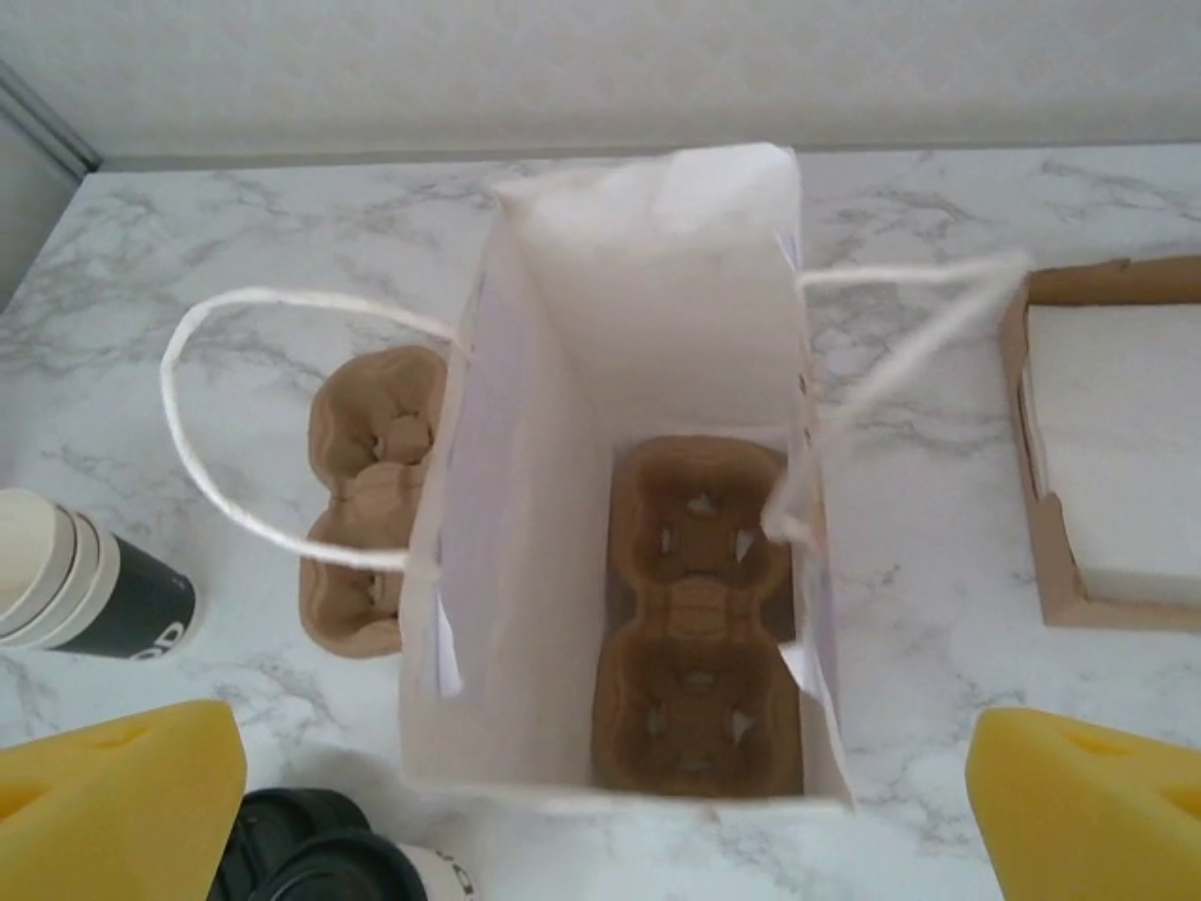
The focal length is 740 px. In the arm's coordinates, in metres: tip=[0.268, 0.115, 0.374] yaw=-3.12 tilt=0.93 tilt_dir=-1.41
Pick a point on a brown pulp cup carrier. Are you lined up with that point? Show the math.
Brown pulp cup carrier: pixel (699, 702)
Going straight down, the gripper lands at: (734, 824)
Gap right in the image ≈ -0.015 m
Gap up in the image ≈ 0.063 m
Image right, in the arm's axes = (cos(yaw), sin(yaw)) = (cos(-3.12), sin(-3.12)) = (-1.000, -0.022)
Image up, in the arm's axes = (-sin(yaw), cos(yaw)) = (0.022, -1.000)
Move = gap right * image right + gap up * image up = -0.015 * (-1.000, -0.022) + 0.063 * (0.022, -1.000) = (0.016, -0.063) m
New position = tip + move = (0.268, 0.115) + (0.016, -0.063) = (0.284, 0.052) m
Length of the move = sqrt(0.016^2 + (-0.063)^2) = 0.065 m
Lined up (within 0.02 m)? 0.065 >= 0.02, so no
